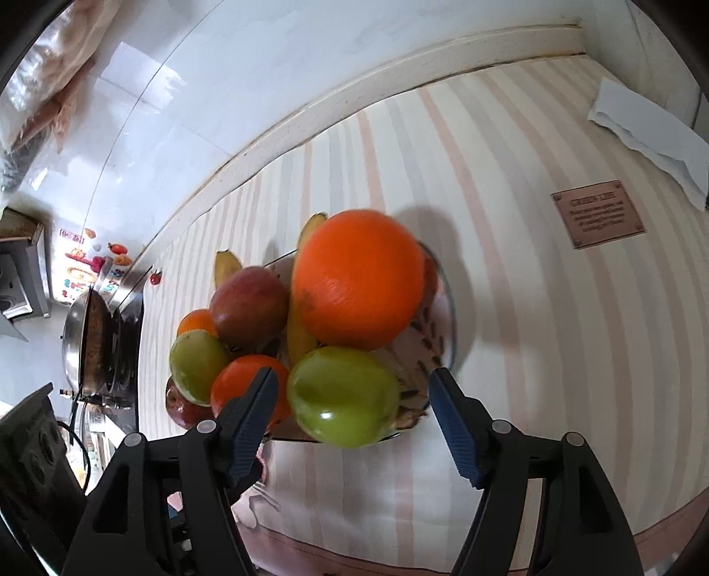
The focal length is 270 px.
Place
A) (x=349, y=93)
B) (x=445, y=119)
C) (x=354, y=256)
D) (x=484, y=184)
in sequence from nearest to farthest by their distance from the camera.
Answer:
(x=354, y=256) → (x=484, y=184) → (x=445, y=119) → (x=349, y=93)

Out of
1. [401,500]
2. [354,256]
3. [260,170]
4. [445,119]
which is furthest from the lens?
[260,170]

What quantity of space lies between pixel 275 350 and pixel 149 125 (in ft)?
1.207

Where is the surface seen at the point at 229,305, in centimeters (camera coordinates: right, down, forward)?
(-8.9, 0.3, 18.6)

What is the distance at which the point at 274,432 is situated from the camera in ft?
0.643

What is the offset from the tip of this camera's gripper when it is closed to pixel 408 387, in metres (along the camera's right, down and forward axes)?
(0.035, 0.019, 0.040)

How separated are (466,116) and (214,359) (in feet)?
1.028

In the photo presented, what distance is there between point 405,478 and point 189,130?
1.551 ft

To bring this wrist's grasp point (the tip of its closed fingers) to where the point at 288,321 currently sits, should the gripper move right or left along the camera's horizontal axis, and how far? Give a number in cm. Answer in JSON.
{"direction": "left", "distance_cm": 5.0}

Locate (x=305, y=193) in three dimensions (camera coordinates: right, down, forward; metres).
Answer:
(-0.054, -0.124, 0.297)

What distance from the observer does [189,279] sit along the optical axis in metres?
0.414

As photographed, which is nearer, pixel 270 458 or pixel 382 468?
pixel 382 468

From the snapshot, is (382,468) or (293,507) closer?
(382,468)

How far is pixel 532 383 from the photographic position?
0.141 metres

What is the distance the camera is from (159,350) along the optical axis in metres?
0.432

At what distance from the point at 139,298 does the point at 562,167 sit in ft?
2.871

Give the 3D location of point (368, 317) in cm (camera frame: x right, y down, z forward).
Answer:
(0.8, 0.8, 13.7)

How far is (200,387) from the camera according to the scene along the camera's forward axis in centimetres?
17.3

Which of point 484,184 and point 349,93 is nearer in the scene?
point 484,184

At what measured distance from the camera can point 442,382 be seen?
0.099 metres

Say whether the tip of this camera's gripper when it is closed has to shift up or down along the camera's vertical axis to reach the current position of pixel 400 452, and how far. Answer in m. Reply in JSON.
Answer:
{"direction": "down", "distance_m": 0.071}

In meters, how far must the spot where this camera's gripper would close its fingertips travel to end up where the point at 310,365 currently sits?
0.022

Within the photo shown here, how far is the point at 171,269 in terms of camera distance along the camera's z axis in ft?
1.572

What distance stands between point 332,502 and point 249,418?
167 mm

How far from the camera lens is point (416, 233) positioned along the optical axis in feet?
0.694

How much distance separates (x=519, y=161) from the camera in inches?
6.88

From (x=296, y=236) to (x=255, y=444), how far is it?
0.775 ft
